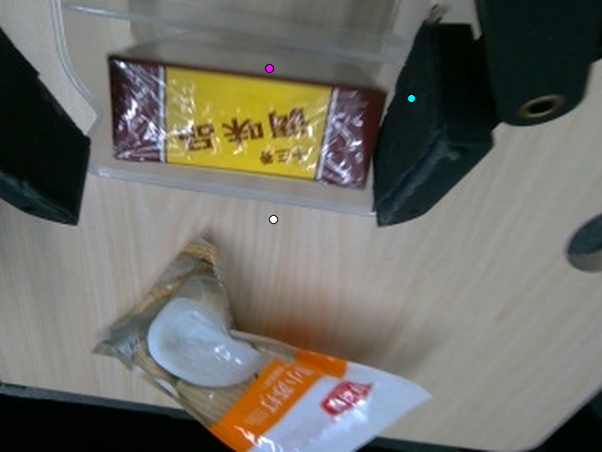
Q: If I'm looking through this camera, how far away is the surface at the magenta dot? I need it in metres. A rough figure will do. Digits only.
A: 0.09
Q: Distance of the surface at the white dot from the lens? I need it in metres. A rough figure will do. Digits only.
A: 0.25
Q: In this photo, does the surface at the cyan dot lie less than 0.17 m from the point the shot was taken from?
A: Yes.
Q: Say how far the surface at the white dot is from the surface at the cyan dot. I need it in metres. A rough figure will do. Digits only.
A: 0.19
